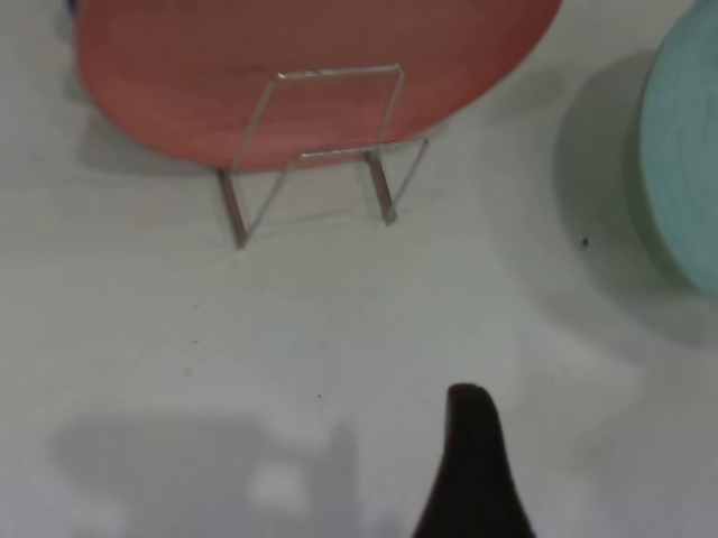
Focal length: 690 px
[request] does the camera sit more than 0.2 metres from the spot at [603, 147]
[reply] Yes
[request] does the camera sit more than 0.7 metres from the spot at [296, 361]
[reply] No
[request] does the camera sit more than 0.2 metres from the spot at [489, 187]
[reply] Yes
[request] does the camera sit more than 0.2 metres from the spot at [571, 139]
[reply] Yes
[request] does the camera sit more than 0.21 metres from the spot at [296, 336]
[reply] Yes
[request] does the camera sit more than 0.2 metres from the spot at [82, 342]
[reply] Yes
